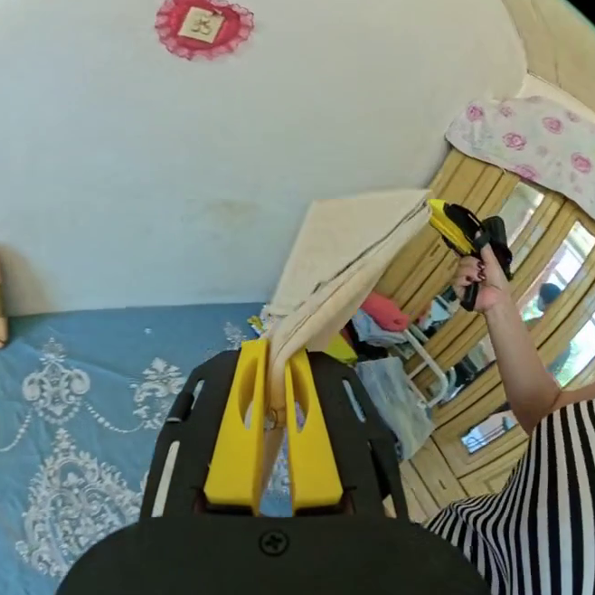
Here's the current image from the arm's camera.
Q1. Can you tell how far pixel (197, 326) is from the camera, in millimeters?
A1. 969mm

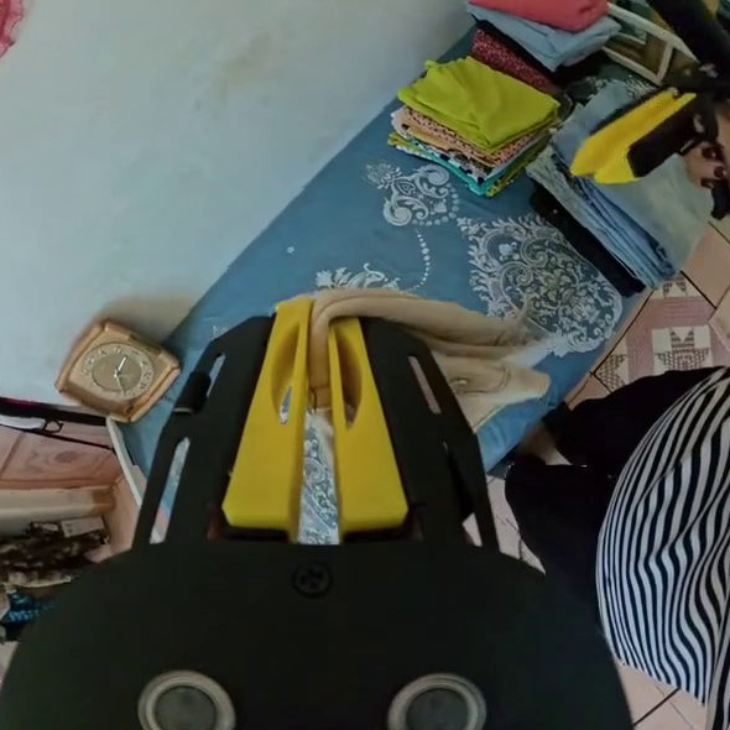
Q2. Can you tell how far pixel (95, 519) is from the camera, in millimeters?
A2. 1580mm

